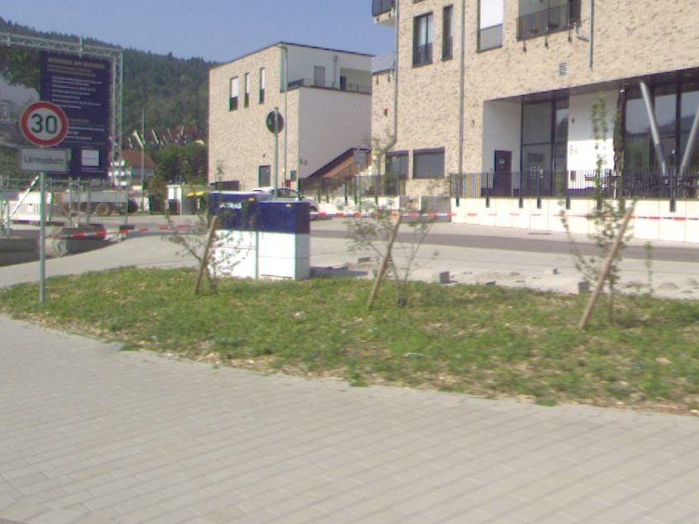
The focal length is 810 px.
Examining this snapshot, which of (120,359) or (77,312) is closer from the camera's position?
(120,359)

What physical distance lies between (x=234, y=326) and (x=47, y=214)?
23361mm

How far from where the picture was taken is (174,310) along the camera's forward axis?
1031cm

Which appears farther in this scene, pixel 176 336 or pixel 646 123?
pixel 646 123

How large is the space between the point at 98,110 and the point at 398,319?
16.3m

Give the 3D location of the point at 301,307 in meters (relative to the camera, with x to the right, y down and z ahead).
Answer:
(-0.53, 0.52, 9.97)

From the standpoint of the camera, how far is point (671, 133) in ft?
92.6

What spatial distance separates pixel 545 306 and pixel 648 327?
73.4 inches

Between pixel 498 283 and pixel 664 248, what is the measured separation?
10.1 m

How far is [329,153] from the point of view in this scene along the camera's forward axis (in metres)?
54.8

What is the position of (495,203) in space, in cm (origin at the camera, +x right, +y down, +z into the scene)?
(536, -204, 2939)

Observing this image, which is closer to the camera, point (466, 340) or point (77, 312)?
point (466, 340)

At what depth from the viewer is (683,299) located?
9552 millimetres

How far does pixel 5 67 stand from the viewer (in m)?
21.5

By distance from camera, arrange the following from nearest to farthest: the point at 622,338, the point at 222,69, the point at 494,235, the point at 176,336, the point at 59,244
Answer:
the point at 622,338
the point at 176,336
the point at 59,244
the point at 494,235
the point at 222,69

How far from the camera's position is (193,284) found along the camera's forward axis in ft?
41.3

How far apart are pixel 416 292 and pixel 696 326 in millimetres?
3895

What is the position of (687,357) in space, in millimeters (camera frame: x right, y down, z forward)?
(2891, 803, 6605)

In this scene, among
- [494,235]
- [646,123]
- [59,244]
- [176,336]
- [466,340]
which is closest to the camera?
[466,340]

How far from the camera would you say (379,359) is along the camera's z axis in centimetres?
701

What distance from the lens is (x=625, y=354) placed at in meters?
6.74

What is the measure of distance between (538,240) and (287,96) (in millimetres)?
36026

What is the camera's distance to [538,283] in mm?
11449
